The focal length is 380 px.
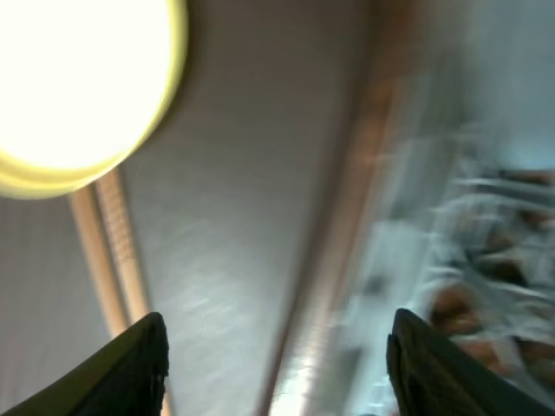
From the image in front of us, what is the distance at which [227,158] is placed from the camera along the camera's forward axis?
0.25 metres

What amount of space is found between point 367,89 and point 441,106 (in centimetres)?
4.6

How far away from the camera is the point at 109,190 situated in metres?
0.26

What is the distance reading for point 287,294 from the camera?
259 millimetres

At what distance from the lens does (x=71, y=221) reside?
26.8 centimetres

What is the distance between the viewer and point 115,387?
0.07 m

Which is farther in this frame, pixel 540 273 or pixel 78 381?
pixel 540 273

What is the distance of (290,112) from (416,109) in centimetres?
7.8

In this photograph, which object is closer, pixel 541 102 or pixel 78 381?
pixel 78 381

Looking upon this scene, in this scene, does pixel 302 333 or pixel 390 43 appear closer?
pixel 390 43

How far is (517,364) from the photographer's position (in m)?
0.24

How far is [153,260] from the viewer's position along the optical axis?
0.27 meters

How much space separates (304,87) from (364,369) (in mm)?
193

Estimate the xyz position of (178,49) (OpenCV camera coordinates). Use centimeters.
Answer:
(-6.4, -10.2, 23.9)

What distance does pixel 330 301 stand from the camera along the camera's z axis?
10.06 inches

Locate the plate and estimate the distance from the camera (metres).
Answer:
(45, 80), 0.252 metres

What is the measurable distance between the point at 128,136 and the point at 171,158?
31 millimetres

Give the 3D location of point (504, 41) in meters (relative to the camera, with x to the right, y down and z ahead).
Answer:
(0.132, -0.097, 0.218)
